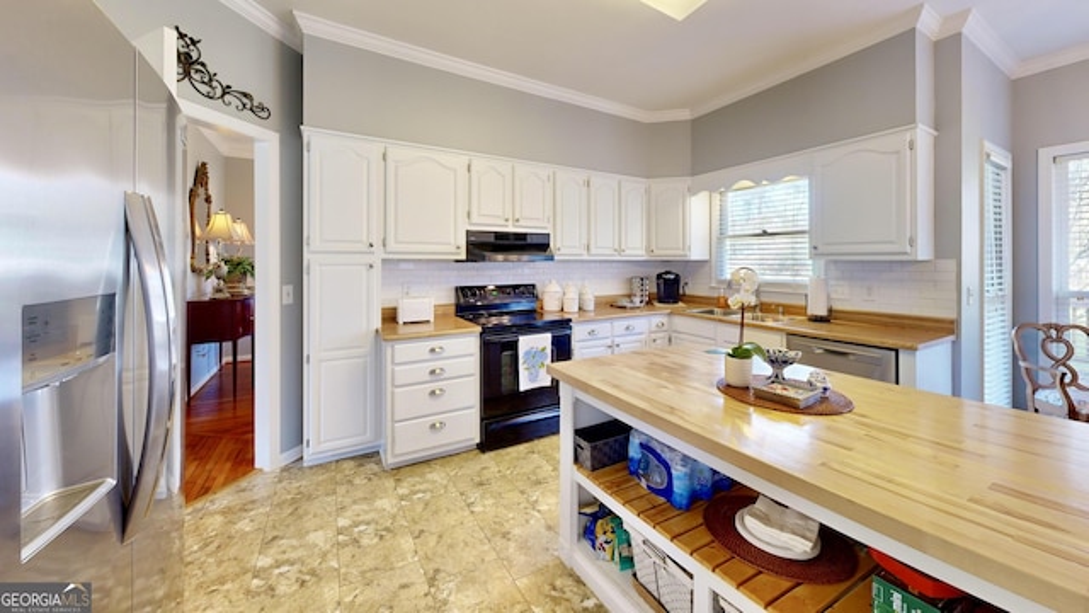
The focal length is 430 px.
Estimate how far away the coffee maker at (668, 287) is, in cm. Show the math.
Edge pixels: (668, 270), (668, 304)
Actual size ≈ 34.9 cm
Size in the image = 304 − 270 = 34 px
Distance from the camera = focal length × actual size / size in the image = 430 × 34.9 / 34 = 441.4 cm
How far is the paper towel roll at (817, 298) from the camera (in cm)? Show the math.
Edge pixels: (817, 276), (817, 321)
Actual size ≈ 34.1 cm
Size in the image = 321 − 276 = 45 px
Distance from the camera = focal length × actual size / size in the image = 430 × 34.1 / 45 = 325.8 cm
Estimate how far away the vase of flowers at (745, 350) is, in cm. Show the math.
Edge pixels: (746, 292), (736, 388)
Actual size ≈ 33.5 cm
Size in the image = √((746 − 736)² + (388 − 292)²) = 97 px
Distance from the camera = focal length × actual size / size in the image = 430 × 33.5 / 97 = 148.5 cm
